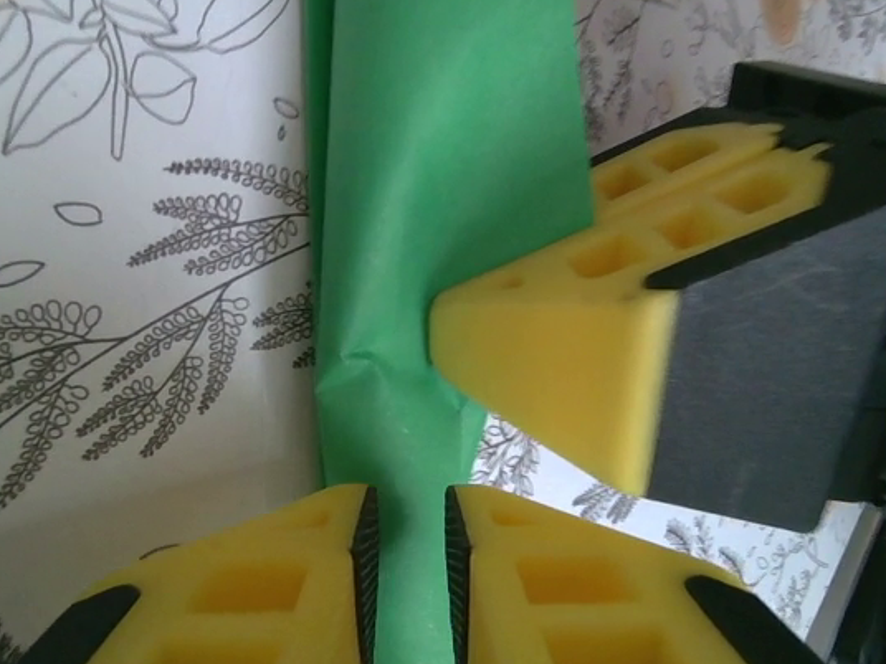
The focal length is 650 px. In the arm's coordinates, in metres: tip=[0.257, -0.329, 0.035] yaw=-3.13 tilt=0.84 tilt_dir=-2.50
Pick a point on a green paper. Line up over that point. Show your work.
Green paper: pixel (448, 161)
Spot straight below the gripper: (375, 497)
Gap right in the picture: about 0.009 m
Gap up in the picture: about 0.052 m
Picture right, in the arm's axes = (cos(yaw), sin(yaw)) = (cos(-3.13), sin(-3.13)) = (-1.000, -0.012)
Picture up, in the arm's axes = (-sin(yaw), cos(yaw)) = (0.012, -1.000)
Move = gap right * picture right + gap up * picture up = 0.009 * (-1.000, -0.012) + 0.052 * (0.012, -1.000) = (-0.008, -0.052) m
Goal = tip + move = (0.257, -0.329) + (-0.008, -0.052) = (0.249, -0.381) m
Distance to move = sqrt((-0.008)^2 + (-0.052)^2) = 0.053 m
Lined up before the move (within 0.02 m)? 0.053 >= 0.02, so no
